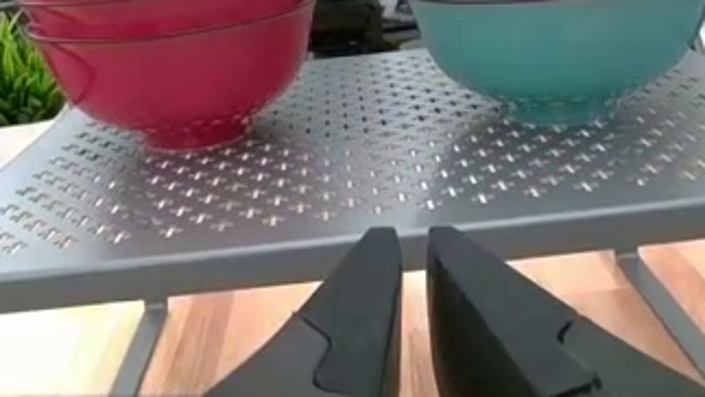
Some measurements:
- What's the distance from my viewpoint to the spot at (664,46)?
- about 238 millimeters
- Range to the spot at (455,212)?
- about 213 millimeters
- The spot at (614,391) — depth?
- about 61 millimeters
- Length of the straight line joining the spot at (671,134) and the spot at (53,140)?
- about 256 millimeters
